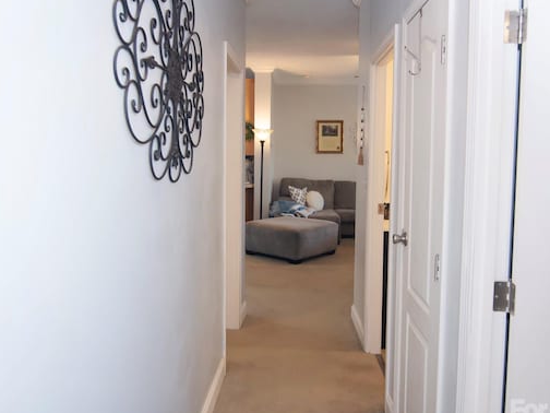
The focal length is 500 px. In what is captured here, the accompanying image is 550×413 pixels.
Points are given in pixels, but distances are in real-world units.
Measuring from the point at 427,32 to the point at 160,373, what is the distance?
1.55 meters

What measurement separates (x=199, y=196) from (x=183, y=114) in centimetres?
49

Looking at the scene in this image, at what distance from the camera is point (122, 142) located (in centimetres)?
127

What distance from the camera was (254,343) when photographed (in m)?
3.63

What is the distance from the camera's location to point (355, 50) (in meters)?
6.12

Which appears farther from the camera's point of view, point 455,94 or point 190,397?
point 190,397

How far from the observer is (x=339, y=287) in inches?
207

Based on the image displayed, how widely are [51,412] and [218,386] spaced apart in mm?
2005

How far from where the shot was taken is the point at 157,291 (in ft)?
5.30

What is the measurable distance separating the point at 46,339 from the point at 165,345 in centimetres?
84

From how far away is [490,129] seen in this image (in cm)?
135

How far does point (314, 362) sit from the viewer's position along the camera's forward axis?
3332mm

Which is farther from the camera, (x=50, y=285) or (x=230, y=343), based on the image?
(x=230, y=343)

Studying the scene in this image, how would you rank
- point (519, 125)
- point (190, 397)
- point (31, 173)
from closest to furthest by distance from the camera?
point (31, 173), point (519, 125), point (190, 397)

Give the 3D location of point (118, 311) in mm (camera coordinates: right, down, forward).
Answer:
(-395, 266, 1274)

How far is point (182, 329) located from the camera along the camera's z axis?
197cm

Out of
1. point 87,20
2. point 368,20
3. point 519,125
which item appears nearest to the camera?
point 87,20

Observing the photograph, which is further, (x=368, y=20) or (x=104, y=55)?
(x=368, y=20)

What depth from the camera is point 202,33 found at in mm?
2225

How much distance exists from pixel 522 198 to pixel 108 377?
1140 millimetres

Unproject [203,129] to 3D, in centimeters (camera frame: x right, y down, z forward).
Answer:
(-33, -35, 229)

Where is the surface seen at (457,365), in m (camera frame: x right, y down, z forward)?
(0.55, 0.47, 1.51)

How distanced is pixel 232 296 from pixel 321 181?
194 inches
